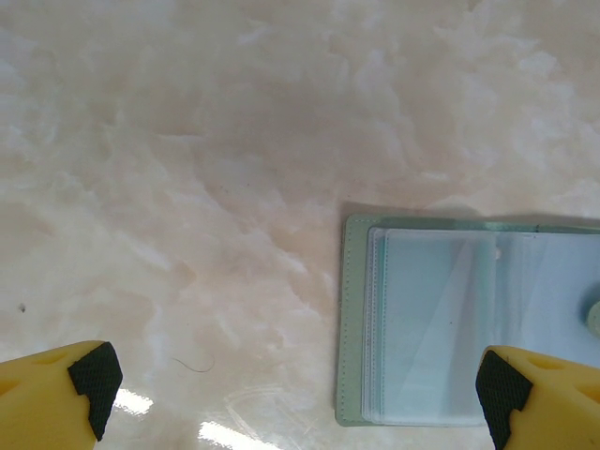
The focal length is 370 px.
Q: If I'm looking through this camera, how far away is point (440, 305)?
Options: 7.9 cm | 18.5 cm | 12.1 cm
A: 18.5 cm
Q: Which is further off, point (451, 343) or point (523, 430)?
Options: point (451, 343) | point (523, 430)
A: point (451, 343)
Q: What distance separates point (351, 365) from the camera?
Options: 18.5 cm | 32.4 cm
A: 18.5 cm
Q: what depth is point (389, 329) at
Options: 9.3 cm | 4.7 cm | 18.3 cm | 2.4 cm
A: 18.3 cm
